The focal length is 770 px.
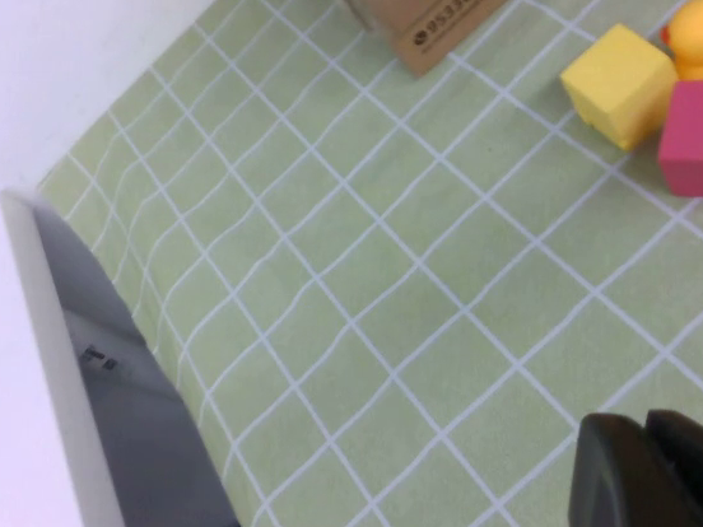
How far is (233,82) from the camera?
0.56 metres

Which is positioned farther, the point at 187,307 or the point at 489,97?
the point at 187,307

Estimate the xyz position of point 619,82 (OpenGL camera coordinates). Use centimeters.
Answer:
(12.1, 8.2, -35.5)

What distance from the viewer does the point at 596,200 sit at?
378 millimetres

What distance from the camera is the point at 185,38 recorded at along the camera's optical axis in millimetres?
618

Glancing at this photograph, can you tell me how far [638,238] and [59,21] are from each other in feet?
1.44

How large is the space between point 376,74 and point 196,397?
0.759 feet

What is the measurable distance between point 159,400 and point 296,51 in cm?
45.9

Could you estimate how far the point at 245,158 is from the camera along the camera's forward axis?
1.717ft

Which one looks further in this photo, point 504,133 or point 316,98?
point 316,98

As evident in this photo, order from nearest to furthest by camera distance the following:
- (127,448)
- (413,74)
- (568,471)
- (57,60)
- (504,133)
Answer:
(568,471) < (504,133) < (413,74) < (57,60) < (127,448)

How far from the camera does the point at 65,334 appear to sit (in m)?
0.56

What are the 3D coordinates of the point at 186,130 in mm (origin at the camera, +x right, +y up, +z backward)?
(-122, 99, -569)

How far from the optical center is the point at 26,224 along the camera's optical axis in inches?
24.72

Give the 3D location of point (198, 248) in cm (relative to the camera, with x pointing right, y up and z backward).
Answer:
(-10.2, 1.0, -51.0)

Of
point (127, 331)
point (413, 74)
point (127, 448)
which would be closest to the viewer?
point (413, 74)

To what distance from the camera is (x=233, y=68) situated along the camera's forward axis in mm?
570

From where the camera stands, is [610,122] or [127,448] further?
[127,448]

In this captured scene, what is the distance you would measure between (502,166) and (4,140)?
0.41 meters

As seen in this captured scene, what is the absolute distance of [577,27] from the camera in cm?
42.5

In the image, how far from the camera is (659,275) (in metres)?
0.35

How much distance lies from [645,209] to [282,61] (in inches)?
11.21

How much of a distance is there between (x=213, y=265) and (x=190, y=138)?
0.12m
